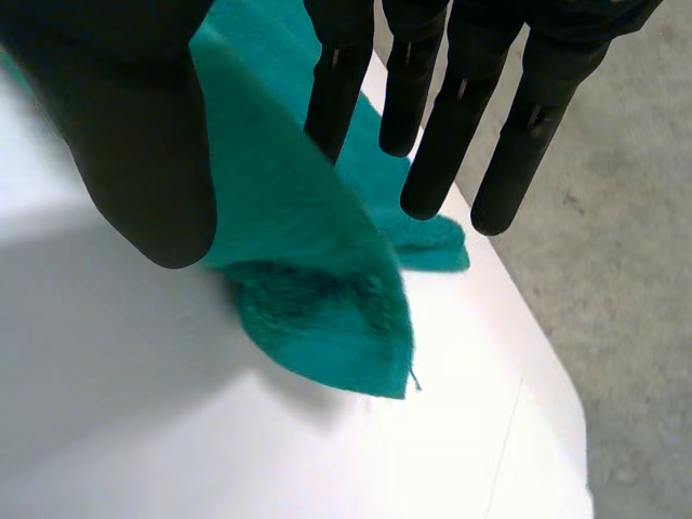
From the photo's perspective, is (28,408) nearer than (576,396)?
Yes

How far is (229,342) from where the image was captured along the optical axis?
0.17 m

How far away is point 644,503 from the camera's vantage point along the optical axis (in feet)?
1.75

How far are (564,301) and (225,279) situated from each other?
482mm

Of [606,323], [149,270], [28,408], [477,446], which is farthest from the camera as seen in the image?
[606,323]

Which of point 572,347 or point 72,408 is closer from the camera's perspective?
point 72,408

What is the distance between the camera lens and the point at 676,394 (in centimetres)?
48.9

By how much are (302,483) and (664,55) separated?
51.7 cm

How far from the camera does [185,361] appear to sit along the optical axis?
14.9cm

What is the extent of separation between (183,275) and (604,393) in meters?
0.56

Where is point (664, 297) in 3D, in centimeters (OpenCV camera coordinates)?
(36.1, 4.7, 47.3)

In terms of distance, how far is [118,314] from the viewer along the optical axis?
14.0cm

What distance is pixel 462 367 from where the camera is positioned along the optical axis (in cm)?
30.5

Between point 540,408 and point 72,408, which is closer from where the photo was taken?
point 72,408

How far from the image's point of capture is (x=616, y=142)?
462 mm

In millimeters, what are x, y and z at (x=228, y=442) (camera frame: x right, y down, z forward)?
(-39, 65, 147)

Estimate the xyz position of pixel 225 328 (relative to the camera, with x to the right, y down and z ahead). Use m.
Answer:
(-0.046, 0.028, 0.168)

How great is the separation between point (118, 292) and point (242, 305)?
0.159ft

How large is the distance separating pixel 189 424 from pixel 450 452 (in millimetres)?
163

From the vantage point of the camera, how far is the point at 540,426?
375mm

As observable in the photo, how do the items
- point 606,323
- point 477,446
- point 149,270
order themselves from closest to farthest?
point 149,270 < point 477,446 < point 606,323

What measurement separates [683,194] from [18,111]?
0.56m

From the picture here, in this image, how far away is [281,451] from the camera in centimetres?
16.1
